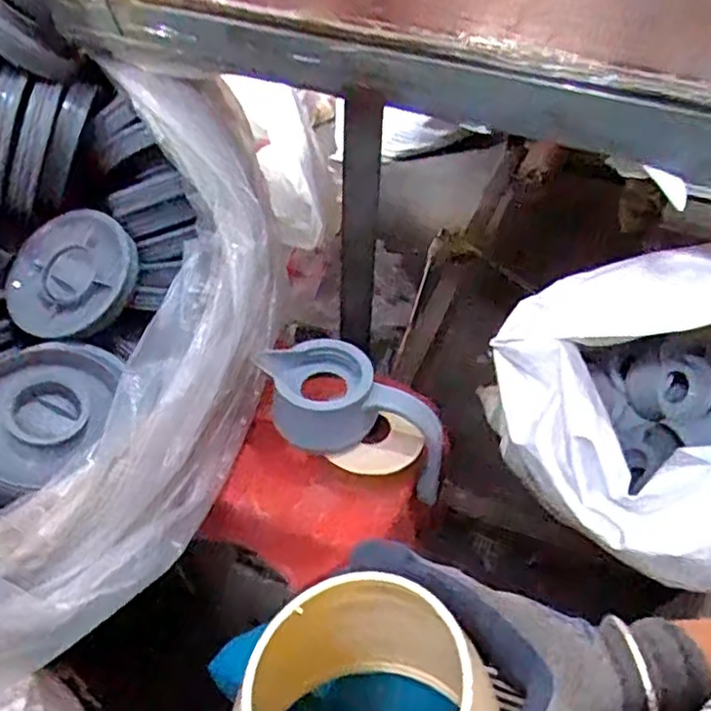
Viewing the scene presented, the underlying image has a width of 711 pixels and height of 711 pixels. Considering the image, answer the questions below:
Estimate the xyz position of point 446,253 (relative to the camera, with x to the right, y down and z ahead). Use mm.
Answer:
(170, -190, 1275)

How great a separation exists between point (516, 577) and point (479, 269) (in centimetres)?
55.6

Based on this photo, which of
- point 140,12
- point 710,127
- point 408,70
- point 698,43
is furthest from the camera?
point 698,43

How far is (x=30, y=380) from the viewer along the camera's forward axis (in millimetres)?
599

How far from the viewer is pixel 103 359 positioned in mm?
662

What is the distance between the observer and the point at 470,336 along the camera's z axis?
126.9cm

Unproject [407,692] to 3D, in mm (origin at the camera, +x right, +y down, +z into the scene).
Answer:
(35, 225, 457)

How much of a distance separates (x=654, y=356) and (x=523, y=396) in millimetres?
278

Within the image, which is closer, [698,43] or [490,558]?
[698,43]

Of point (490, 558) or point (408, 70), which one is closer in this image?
point (408, 70)

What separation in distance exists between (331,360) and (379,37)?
0.884 ft

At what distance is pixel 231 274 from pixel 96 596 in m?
0.257

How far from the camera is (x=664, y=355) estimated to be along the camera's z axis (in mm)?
868

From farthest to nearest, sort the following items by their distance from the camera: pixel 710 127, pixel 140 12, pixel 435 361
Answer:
pixel 435 361
pixel 140 12
pixel 710 127

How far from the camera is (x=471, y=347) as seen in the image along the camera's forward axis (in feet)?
4.160

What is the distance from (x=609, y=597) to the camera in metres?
0.984

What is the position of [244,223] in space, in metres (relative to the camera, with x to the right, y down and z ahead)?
(-0.094, -0.112, 0.581)

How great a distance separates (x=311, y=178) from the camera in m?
1.244

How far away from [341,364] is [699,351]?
501 mm

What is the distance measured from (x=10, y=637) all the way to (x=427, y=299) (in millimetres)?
967

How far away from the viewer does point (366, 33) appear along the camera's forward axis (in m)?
0.532

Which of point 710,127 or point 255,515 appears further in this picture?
point 255,515

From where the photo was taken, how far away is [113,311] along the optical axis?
69.9 cm
